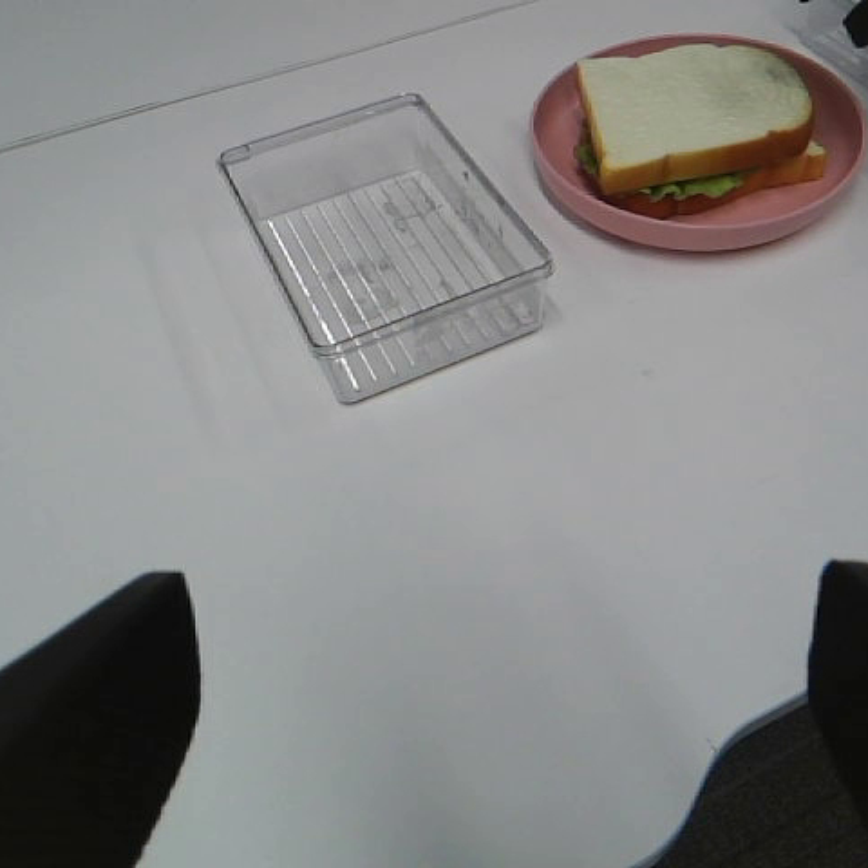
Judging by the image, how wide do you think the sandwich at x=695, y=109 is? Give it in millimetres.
Probably around 139 millimetres.
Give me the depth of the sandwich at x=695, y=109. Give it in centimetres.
Roughly 53.4 centimetres from the viewpoint.
